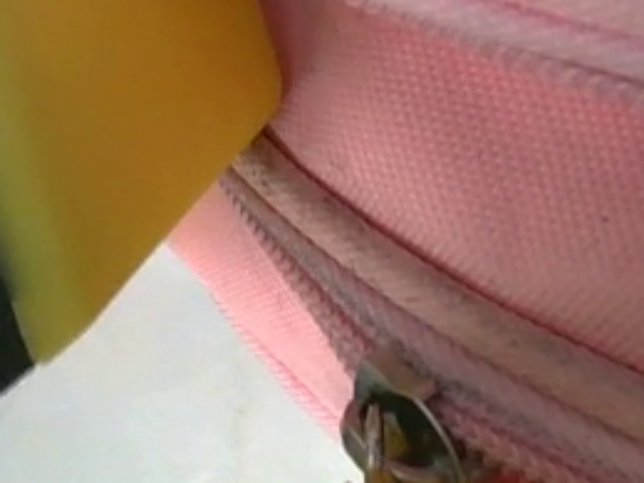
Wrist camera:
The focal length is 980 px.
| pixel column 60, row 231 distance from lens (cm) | 7.0 |
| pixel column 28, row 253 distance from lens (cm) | 6.8 |
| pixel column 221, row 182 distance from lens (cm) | 10.8 |
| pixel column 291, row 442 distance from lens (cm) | 24.7 |
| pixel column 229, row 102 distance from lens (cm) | 9.0 |
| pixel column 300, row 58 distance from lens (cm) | 9.6 |
